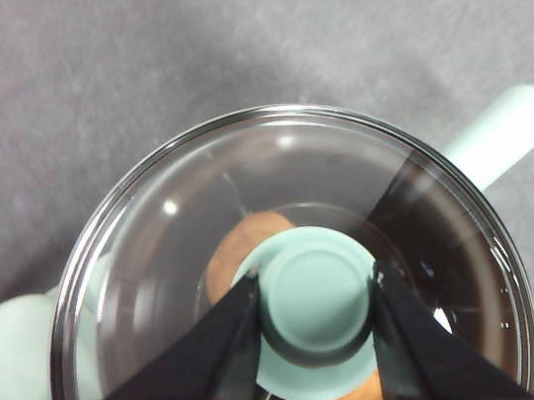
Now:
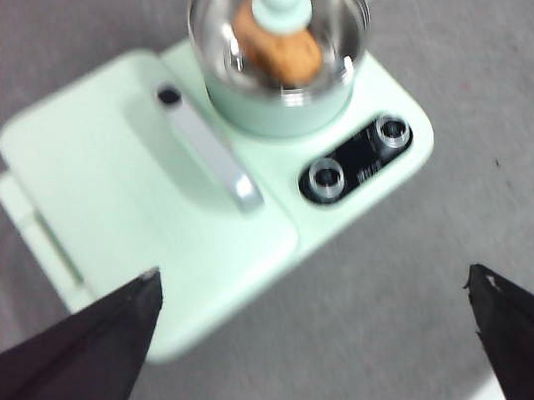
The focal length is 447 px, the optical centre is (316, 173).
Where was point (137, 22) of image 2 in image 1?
[67, 167]
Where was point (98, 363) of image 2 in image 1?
on the gripper
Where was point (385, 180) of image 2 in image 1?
out of view
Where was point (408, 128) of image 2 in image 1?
out of view
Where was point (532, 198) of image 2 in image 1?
out of view
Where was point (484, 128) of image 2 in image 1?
out of view
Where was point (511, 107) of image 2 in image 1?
out of view
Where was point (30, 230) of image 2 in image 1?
out of view
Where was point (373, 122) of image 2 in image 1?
out of view
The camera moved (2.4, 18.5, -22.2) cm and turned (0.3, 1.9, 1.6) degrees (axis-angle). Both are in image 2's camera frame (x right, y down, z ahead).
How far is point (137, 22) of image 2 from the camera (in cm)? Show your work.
Match in image 1: (67, 167)
Lens distortion: small
Without the rotation = (67, 167) rotated by (-0.3, -1.9, -1.6) degrees = (47, 177)
Parallax in y = 177 − 22 = 155 px
Pixels from centre = 177 − 173 = 4 px
Depth = (focal length × move down − pixels from centre × move ahead) ÷ parallax = (447 × 18.5 − 4 × (-22.2)) ÷ 155 = (8269.5 − (-88.8)) ÷ 155 = 8358.3 ÷ 155 = 53.9 cm
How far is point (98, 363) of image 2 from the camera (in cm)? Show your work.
Match in image 1: it moves with the camera, so can't triangulate
Estimated depth ≈ 9.3 cm
